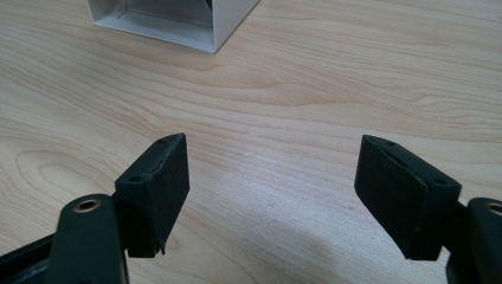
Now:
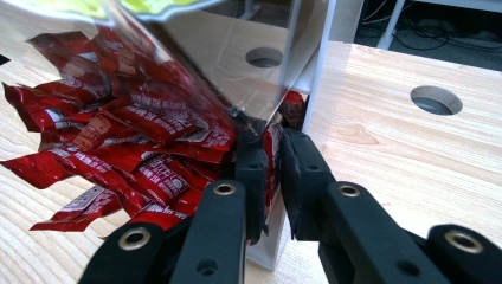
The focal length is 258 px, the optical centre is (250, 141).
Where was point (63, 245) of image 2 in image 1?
[42, 52]
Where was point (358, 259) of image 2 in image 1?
on the gripper
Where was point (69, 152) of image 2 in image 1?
out of view
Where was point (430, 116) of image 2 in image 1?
out of view
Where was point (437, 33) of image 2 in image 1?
out of view
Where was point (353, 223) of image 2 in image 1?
on the gripper
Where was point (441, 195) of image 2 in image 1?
[358, 12]
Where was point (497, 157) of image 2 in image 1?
out of view
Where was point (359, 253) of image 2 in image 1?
on the gripper
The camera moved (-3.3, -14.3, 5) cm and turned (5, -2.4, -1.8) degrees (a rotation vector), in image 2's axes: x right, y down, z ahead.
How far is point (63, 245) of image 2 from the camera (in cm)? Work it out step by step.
Same point in image 1: (42, 52)
Lens distortion: small
With the camera's turn undone = (42, 52) rotated by (-5, 2.4, 1.8) degrees = (67, 73)
Disparity in y = 73 − 245 = -172 px
Pixels from centre = 73 − 141 = -68 px
Depth = (focal length × move down − pixels from centre × move ahead) ÷ disparity = (258 × (-14.3) − (-68) × 5) ÷ (-172) = (-3689.4 − (-340)) ÷ (-172) = -3349.4 ÷ (-172) = 19.5 cm
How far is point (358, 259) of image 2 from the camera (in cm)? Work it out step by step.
Same point in image 1: it moves with the camera, so can't triangulate
Depth ≈ 5.3 cm
